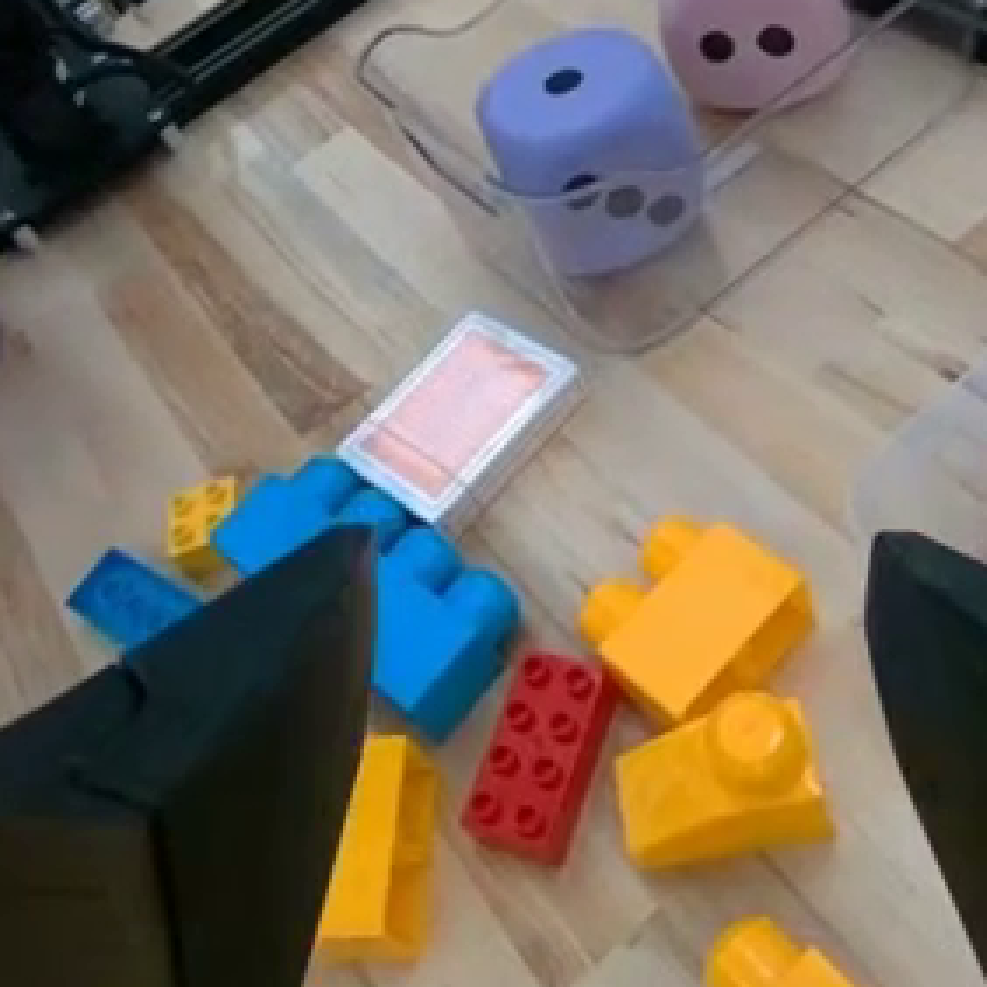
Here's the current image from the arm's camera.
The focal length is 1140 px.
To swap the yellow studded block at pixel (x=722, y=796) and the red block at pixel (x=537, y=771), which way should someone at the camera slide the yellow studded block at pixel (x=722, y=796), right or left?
left
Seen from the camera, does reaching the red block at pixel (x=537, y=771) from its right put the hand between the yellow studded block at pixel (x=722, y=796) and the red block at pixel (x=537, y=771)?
yes
